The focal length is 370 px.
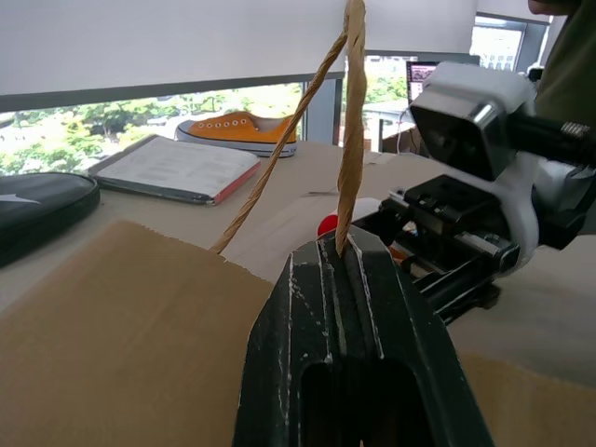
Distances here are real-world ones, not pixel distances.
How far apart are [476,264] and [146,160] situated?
20.76 inches

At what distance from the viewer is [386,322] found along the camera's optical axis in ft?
0.197

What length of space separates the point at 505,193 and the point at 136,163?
53.3cm

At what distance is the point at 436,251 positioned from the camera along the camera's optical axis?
0.708ft

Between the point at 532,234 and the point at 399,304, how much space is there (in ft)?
0.578

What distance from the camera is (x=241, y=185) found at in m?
0.568

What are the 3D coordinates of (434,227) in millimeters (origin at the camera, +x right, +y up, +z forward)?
(76, -2, 206)

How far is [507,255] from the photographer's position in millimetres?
194

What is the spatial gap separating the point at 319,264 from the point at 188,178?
49.2cm

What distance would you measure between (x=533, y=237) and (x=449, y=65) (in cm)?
10.4

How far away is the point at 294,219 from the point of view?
18.24 inches

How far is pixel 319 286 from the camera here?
0.067 m

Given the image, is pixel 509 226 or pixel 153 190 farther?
pixel 153 190

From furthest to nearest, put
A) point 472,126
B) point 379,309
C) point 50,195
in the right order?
point 50,195 → point 472,126 → point 379,309

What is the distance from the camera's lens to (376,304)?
6.3 cm

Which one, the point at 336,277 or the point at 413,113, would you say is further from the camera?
the point at 413,113

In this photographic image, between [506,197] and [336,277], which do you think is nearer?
[336,277]

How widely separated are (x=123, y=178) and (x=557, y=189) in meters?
0.525

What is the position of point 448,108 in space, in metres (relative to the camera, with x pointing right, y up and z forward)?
(0.068, 0.053, 0.167)

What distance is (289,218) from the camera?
0.466m

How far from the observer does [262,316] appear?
6.8 cm

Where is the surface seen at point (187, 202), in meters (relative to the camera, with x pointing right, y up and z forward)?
(-0.154, 0.030, 0.512)

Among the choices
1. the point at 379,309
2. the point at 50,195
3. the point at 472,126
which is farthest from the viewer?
the point at 50,195
